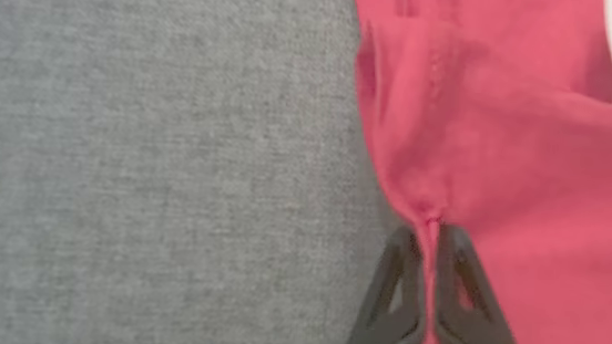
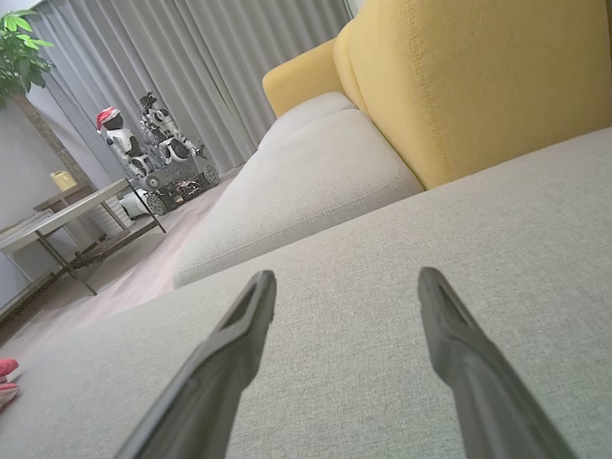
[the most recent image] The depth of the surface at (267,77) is 115.2 inches.
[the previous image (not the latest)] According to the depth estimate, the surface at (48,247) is 4.7 inches from the camera.
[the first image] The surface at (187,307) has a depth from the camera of 4.6 inches.
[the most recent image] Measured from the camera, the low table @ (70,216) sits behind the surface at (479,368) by 80.0 inches.
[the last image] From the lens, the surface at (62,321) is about 76.8 inches away.
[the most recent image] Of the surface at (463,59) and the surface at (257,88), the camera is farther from the surface at (257,88).
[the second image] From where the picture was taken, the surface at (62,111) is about 148.3 inches away.
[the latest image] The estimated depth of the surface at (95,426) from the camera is 12.7 inches.
